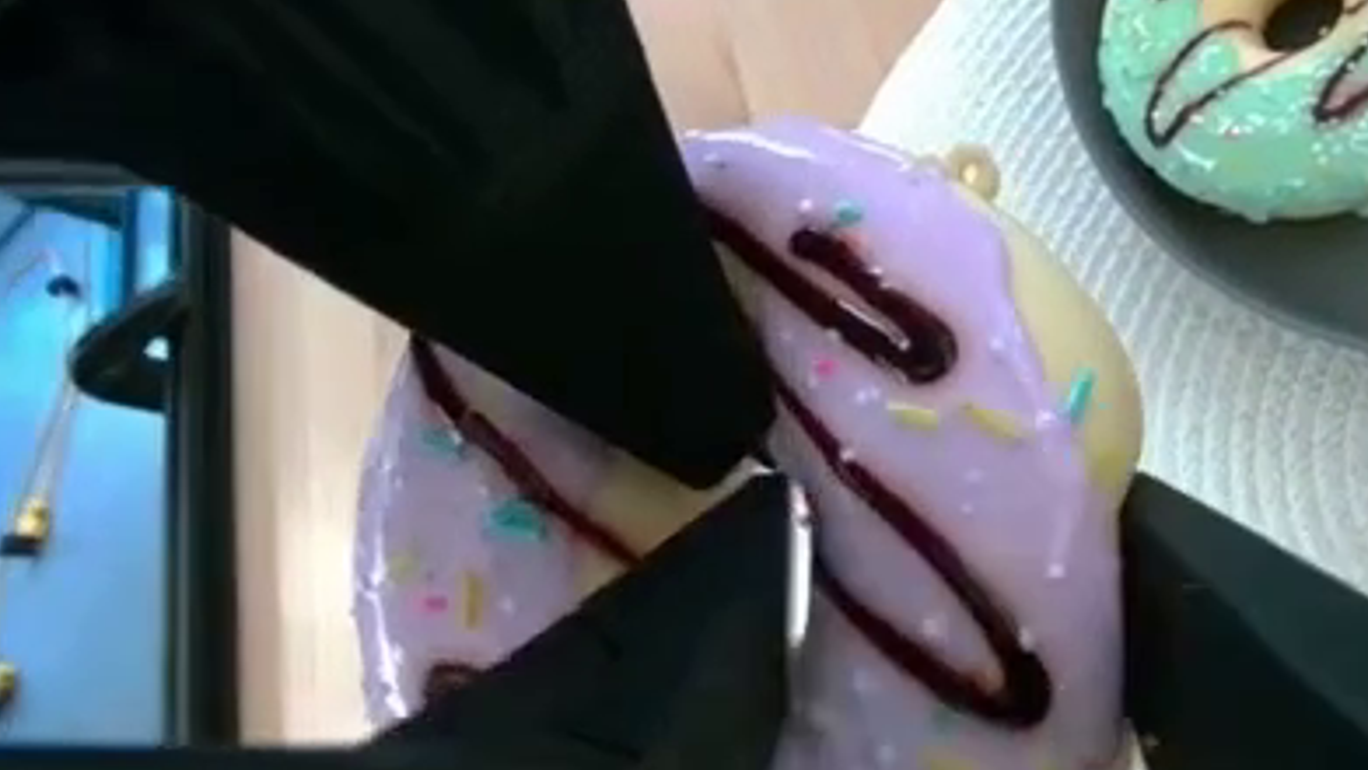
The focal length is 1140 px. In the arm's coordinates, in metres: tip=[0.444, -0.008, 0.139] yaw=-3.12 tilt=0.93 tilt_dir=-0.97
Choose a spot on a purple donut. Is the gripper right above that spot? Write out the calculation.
Purple donut: at (883, 523)
Where the gripper would land: (960, 522)
Gap right in the picture ≈ 0.001 m
Gap up in the picture ≈ -0.002 m
Picture right, in the arm's axes = (cos(yaw), sin(yaw)) = (cos(-3.12), sin(-3.12)) = (-1.000, -0.022)
Picture up, in the arm's axes = (-sin(yaw), cos(yaw)) = (0.022, -1.000)
Move = gap right × picture right + gap up × picture up = 0.001 × (-1.000, -0.022) + (-0.002) × (0.022, -1.000) = (-0.001, 0.002) m
Goal = tip + move = (0.444, -0.008) + (-0.001, 0.002) = (0.443, -0.006) m
Distance to move = √((-0.001)² + 0.002²) = 0.002 m
Lined up (within 0.02 m)? 0.002 < 0.02, so yes
